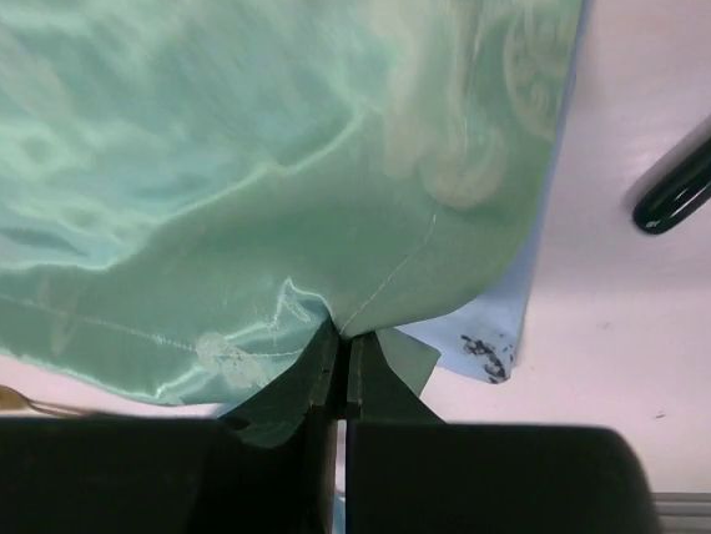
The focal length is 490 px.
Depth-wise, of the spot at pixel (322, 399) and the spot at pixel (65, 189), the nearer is the spot at pixel (322, 399).
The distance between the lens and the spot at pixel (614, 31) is 14.9 cm.
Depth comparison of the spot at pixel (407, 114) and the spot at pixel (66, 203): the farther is the spot at pixel (66, 203).
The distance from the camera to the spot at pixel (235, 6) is 15.9 cm.
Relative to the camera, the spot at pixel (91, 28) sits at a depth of 17.5 cm.
